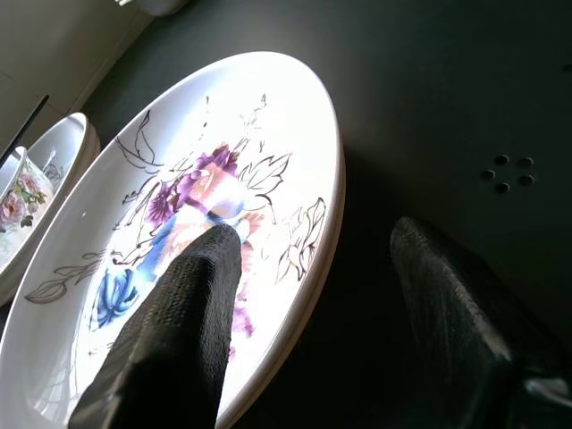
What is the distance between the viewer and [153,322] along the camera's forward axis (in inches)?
2.44

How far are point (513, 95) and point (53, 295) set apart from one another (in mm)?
252

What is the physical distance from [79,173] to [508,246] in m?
0.284

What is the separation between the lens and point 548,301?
9.7cm

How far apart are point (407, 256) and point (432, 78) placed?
114 millimetres

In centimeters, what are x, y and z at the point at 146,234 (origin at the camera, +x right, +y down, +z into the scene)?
(-8.3, 1.4, 21.5)

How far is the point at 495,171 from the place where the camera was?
130 mm

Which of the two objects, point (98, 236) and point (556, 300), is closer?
point (556, 300)

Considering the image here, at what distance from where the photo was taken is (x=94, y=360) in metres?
0.184

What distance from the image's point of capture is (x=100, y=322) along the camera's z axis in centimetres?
19.7

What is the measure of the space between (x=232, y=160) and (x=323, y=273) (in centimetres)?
11.6

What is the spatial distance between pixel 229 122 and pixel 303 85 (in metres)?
0.064

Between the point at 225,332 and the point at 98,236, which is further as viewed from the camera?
the point at 98,236

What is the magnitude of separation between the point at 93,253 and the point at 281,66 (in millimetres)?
161

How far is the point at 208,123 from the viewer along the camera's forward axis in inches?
8.44

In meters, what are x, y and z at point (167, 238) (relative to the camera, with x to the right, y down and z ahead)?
(-0.065, 0.015, 0.201)

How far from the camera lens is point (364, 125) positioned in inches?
6.97

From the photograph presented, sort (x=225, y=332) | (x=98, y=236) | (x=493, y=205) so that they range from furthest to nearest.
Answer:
(x=98, y=236), (x=493, y=205), (x=225, y=332)

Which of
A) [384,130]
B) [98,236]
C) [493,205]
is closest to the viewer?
[493,205]

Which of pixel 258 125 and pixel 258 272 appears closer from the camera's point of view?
pixel 258 272

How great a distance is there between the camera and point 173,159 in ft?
0.754

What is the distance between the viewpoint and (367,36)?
218 mm

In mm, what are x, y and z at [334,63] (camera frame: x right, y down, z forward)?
(30, -89, 220)
